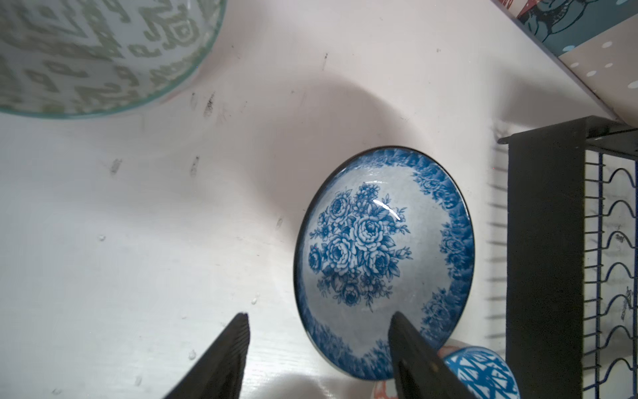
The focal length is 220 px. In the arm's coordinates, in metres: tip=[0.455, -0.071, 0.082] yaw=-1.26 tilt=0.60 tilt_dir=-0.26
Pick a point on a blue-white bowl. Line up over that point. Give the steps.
Blue-white bowl: at (384, 252)
Where the gripper would land: (306, 310)
Gap right in the picture ≈ 0.076 m
Gap up in the picture ≈ 0.012 m
Picture right, in the arm's axes = (cos(yaw), sin(yaw)) = (cos(-1.26), sin(-1.26)) = (0.306, -0.952)
Picture up, in the arm's axes = (-sin(yaw), cos(yaw)) = (0.952, 0.306)
Move = gap right · picture right + gap up · picture up = 0.076 · (0.306, -0.952) + 0.012 · (0.952, 0.306) = (0.035, -0.069) m
Goal = tip + move = (0.455, -0.071) + (0.035, -0.069) = (0.490, -0.140) m
Distance to move = √(0.035² + (-0.069)²) = 0.077 m
Already lined up (within 0.02 m)? 0.077 ≥ 0.02, so no
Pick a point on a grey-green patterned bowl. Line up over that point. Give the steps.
Grey-green patterned bowl: at (94, 57)
Where the gripper would land: (306, 310)
Gap right in the picture ≈ -0.102 m
Gap up in the picture ≈ 0.120 m
Picture right, in the arm's axes = (cos(yaw), sin(yaw)) = (cos(-1.26), sin(-1.26)) = (0.306, -0.952)
Picture up, in the arm's axes = (-sin(yaw), cos(yaw)) = (0.952, 0.306)
Move = gap right · picture right + gap up · picture up = -0.102 · (0.306, -0.952) + 0.120 · (0.952, 0.306) = (0.083, 0.134) m
Goal = tip + move = (0.455, -0.071) + (0.083, 0.134) = (0.538, 0.063) m
Distance to move = √(0.083² + 0.134²) = 0.158 m
Already lined up (within 0.02 m)? 0.158 ≥ 0.02, so no
